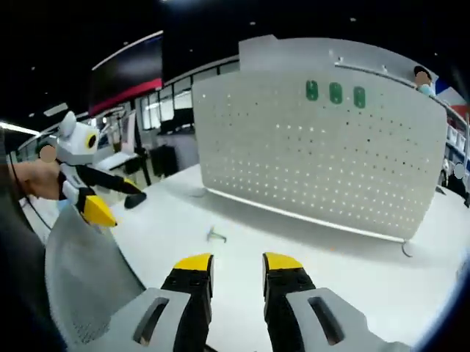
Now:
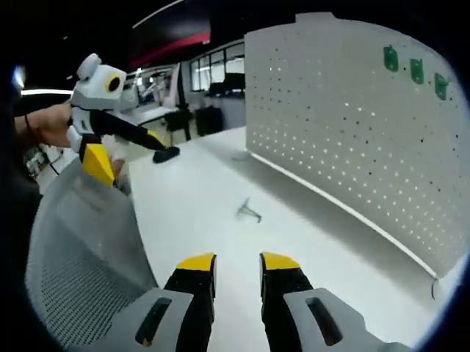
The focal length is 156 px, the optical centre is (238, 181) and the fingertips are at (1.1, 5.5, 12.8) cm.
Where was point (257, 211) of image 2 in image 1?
[222, 234]
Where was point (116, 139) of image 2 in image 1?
[98, 189]
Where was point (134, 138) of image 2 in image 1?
[113, 187]
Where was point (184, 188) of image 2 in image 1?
[159, 227]
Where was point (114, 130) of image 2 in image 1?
[96, 181]
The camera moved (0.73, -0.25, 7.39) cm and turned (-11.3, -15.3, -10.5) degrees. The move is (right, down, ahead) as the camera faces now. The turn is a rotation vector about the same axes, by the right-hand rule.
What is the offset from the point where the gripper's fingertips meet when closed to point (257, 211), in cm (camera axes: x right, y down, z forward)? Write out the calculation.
Match in image 1: (222, 234)
Lens distortion: small
Corrected for the turn = (222, 234) rotated by (11.3, 15.3, 10.5) degrees = (257, 202)
Shift in y = 202 - 211 = -9 px, too small to triangulate
Depth by eye ≈ 28.6 cm
Right of the camera = (x - centre x) × depth / focal length = (257 - 238) × 28.6 / 156 = 3.5 cm
Down from the camera = (y - centre y) × depth / focal length = (211 - 181) × 28.6 / 156 = 5.5 cm
From the fingertips = (right, down, depth) - fingertips = (3.5, 5.5, 28.6) - (1.1, 5.5, 12.8) = (2.4, 0.0, 15.8) cm
Would the fingertips close on that exact spot? no
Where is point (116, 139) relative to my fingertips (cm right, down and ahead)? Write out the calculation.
Match in image 1: (98, 189)
Lens distortion: too large to triangulate
Depth by eye ≈ 19.0 cm
Right of the camera ≈ -19.9 cm
Down from the camera ≈ -6.8 cm
From the fingertips = (right, down, depth) - fingertips = (-19.9, -6.8, 19.0) - (1.1, 5.5, 12.8) = (-21.0, -12.3, 6.2) cm
Would the fingertips close on that exact spot? no
